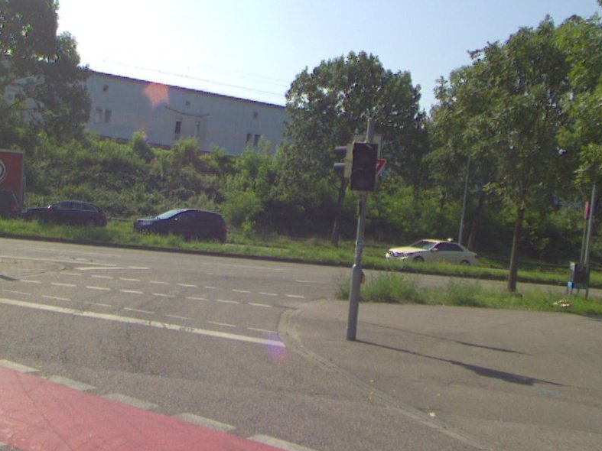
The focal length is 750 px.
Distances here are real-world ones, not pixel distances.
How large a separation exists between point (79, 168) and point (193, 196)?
807 cm

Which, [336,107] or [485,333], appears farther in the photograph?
[336,107]

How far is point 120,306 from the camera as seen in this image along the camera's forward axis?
12.5 m

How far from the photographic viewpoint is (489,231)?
209 ft

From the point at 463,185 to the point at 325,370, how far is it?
4766 cm

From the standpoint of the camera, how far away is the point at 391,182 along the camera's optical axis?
52133 millimetres

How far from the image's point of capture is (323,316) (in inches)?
613

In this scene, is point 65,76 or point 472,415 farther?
point 65,76

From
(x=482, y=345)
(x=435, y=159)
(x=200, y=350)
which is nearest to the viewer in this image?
(x=200, y=350)

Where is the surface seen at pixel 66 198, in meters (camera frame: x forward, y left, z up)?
(43.91, 14.12, 1.59)

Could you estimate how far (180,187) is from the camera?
51638 mm

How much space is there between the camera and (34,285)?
1368 centimetres

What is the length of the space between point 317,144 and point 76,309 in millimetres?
38855

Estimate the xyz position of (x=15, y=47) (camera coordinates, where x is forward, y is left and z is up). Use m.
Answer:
(35.28, 13.88, 8.36)

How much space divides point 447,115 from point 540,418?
18507 millimetres

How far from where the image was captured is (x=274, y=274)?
80.5 ft

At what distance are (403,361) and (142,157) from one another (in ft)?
150

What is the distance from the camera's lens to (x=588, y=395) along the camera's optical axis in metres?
9.72

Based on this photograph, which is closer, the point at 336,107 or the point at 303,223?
the point at 336,107

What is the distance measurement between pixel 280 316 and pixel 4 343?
7.60 meters

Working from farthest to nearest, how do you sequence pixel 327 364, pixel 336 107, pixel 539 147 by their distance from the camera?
pixel 336 107 → pixel 539 147 → pixel 327 364

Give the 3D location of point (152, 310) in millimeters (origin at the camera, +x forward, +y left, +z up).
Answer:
(12705, 2547, -1407)

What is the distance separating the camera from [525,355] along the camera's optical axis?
41.8 feet
